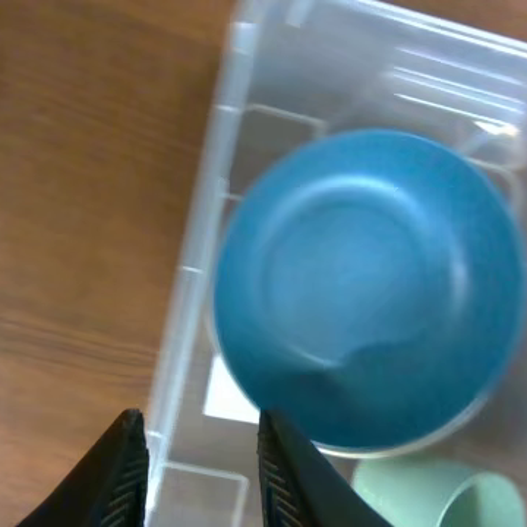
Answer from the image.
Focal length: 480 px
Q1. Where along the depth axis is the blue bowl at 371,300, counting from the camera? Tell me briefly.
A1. Estimated at 35.1 centimetres.

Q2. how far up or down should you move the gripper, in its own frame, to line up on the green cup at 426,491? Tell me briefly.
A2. Move 20.5 centimetres down.

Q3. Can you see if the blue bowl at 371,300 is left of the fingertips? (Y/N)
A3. N

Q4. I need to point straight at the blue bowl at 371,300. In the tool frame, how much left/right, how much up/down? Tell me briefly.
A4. Move the gripper 12.1 centimetres right and 10.6 centimetres down.

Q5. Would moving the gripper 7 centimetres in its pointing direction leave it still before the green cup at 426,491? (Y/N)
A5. Y

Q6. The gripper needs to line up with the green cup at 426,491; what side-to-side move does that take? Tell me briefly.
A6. Probably 14.9 centimetres right.

